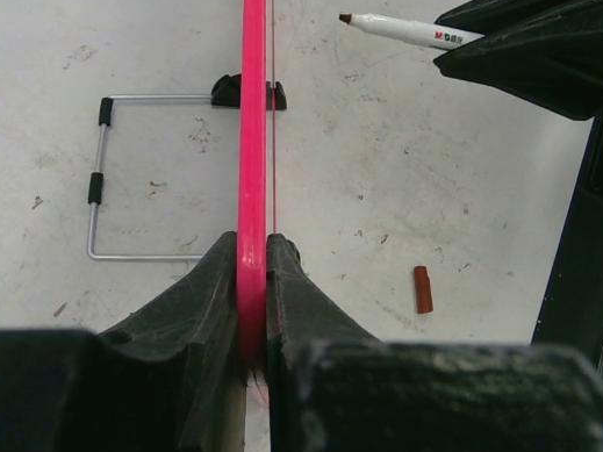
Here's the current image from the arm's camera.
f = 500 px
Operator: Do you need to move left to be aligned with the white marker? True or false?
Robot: False.
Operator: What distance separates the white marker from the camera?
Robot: 8.2 inches.
